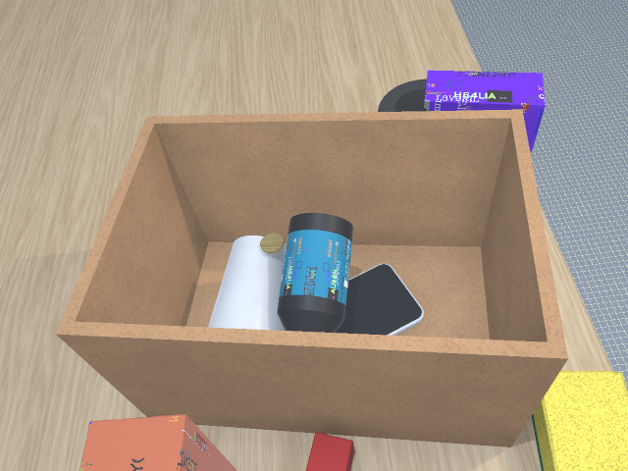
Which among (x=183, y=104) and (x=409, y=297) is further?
(x=183, y=104)

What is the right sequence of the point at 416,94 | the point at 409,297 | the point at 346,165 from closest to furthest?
1. the point at 346,165
2. the point at 409,297
3. the point at 416,94

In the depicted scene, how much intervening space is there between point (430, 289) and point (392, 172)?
0.411 ft

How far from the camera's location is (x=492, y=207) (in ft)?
1.560

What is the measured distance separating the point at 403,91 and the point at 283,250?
25.7 cm

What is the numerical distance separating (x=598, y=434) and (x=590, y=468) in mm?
26

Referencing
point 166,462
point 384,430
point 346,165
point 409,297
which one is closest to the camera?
point 166,462

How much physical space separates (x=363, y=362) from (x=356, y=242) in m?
0.240

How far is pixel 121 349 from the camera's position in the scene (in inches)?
13.56

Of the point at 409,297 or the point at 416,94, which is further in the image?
the point at 416,94

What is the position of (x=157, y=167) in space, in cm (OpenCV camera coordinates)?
(-13.1, -5.7, 45.2)

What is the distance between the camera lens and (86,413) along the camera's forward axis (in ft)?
1.579

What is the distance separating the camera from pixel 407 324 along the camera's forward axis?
486mm

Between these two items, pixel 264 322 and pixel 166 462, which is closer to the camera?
pixel 166 462

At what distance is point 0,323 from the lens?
1.802 ft

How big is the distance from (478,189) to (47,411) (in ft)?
1.416

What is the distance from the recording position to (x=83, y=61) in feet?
2.674

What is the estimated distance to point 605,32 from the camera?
1.685 metres

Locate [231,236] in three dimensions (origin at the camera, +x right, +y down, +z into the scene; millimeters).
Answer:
(-87, 2, 566)

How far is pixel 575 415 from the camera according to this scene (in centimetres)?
39.7

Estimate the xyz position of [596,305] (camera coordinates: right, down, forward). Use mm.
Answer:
(599, 149, 1147)

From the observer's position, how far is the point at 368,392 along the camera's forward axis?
36.0cm

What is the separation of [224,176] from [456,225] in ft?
0.729
